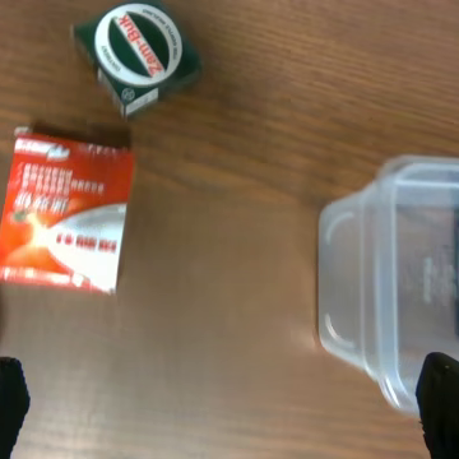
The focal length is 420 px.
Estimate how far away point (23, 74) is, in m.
0.27
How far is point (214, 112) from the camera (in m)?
0.30
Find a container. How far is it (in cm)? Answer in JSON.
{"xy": [389, 225], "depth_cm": 21.4}
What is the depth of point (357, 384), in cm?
30.3
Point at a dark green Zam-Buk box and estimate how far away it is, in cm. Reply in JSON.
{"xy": [145, 59], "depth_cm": 26.4}
